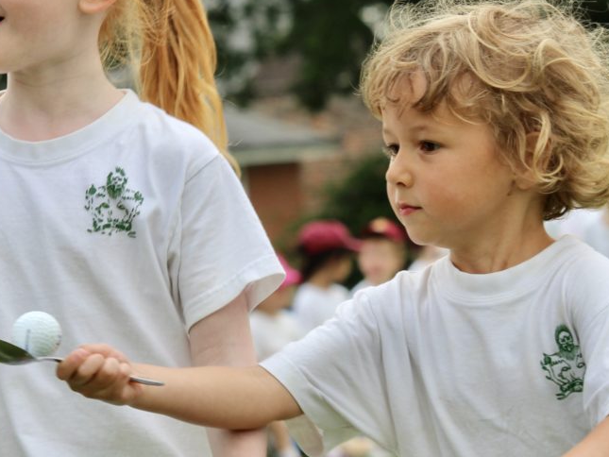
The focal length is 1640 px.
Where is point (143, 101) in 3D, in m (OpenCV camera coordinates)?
(-0.33, -0.26, 3.39)

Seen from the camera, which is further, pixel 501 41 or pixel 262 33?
pixel 262 33

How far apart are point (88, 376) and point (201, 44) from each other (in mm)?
1122

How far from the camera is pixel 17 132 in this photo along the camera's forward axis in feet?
10.4

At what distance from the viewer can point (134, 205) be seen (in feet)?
10.0

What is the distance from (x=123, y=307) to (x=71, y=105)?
42cm

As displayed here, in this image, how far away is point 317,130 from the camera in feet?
131

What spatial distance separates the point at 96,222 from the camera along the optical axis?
304 cm

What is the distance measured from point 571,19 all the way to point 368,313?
0.72 m

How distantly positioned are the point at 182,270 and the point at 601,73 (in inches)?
35.2

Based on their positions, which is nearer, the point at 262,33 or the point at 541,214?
the point at 541,214

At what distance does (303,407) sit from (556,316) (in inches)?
20.2

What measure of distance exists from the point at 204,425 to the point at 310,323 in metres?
10.1

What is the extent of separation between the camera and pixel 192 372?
292 centimetres

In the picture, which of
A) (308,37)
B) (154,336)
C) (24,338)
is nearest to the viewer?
(24,338)

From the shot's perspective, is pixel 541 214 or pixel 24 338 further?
pixel 541 214

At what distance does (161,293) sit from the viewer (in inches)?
121

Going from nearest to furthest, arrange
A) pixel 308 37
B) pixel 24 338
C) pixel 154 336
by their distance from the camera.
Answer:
1. pixel 24 338
2. pixel 154 336
3. pixel 308 37

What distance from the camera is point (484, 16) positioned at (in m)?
3.15

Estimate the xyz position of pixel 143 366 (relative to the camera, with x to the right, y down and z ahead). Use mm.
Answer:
(-275, 236, 2805)

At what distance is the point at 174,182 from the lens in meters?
3.09

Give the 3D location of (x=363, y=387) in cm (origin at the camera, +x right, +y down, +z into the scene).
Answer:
(11, 30, 312)

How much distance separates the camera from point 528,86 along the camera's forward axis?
3.03 metres
